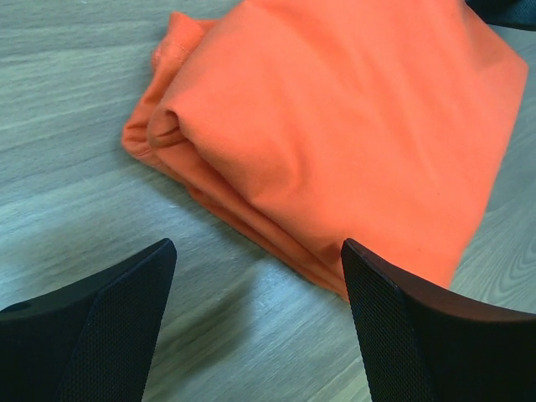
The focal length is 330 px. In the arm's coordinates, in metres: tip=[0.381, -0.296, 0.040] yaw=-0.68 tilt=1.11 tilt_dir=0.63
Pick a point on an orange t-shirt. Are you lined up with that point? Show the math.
Orange t-shirt: pixel (352, 126)
Spot straight below the gripper: (237, 248)
Error right in the picture ≈ 0.046 m
Error up in the picture ≈ 0.061 m
Picture right, in the arm's axes = (cos(yaw), sin(yaw)) = (cos(-0.68), sin(-0.68)) = (0.778, -0.629)
Picture up, in the arm's axes = (-sin(yaw), cos(yaw)) = (0.629, 0.778)
Move = error right × picture right + error up × picture up = 0.046 × (0.778, -0.629) + 0.061 × (0.629, 0.778) = (0.074, 0.019) m
Goal = tip + move = (0.381, -0.296) + (0.074, 0.019) = (0.455, -0.277) m
Length of the move = √(0.074² + 0.019²) = 0.076 m
Lined up (within 0.02 m)? 0.076 ≥ 0.02, so no
